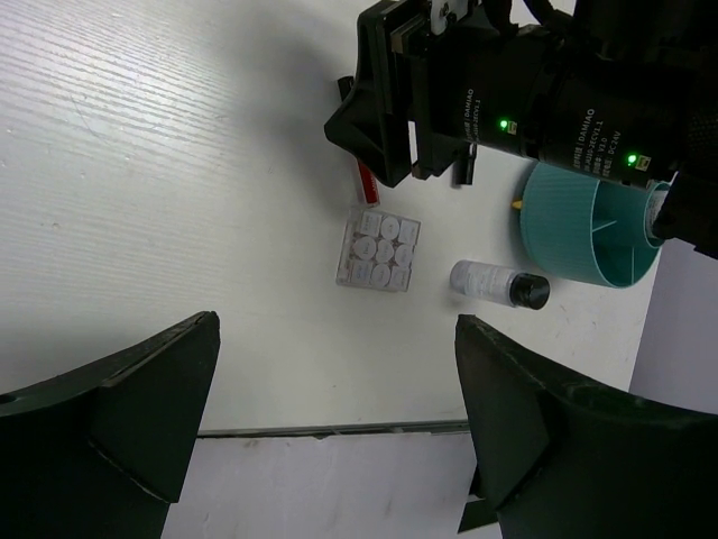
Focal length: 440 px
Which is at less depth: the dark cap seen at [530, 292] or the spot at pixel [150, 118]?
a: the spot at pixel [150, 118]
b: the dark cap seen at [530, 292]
a
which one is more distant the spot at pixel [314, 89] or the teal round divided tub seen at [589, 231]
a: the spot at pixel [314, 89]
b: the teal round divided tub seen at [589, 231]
b
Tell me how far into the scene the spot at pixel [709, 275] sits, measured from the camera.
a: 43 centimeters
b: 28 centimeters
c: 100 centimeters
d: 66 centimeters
d
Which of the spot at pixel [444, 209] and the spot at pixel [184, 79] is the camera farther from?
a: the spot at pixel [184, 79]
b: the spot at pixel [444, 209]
b
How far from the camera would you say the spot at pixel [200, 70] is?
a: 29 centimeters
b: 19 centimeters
a
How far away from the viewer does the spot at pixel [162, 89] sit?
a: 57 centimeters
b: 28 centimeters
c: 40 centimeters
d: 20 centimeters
b
